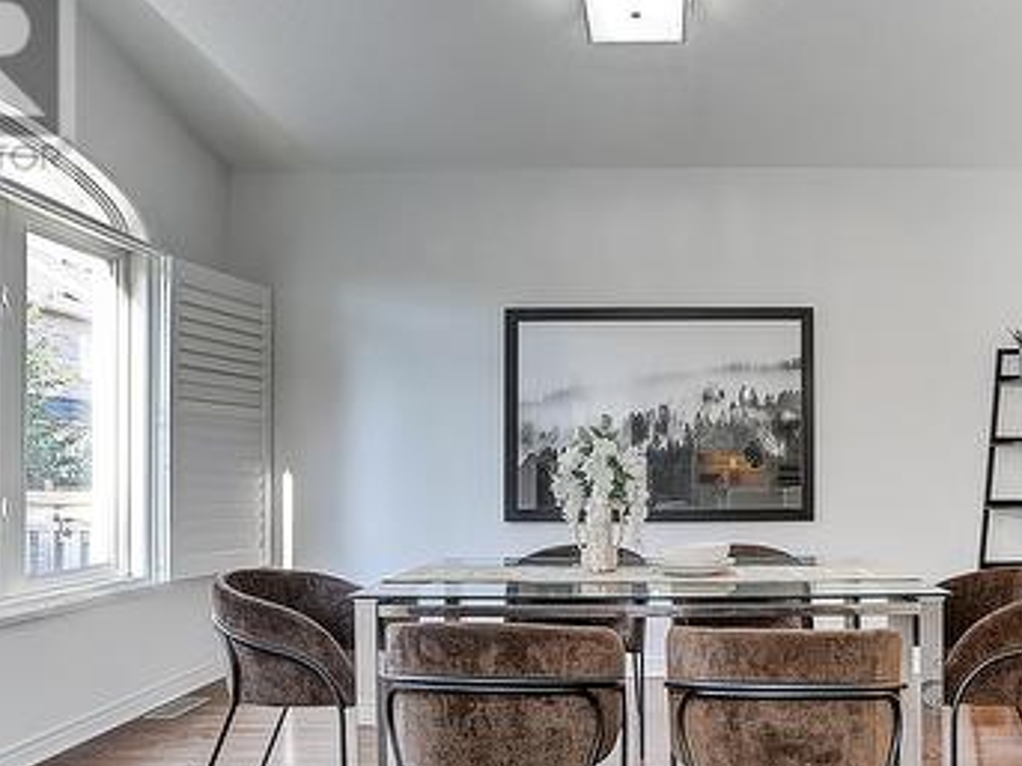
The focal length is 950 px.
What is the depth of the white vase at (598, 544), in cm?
311.9
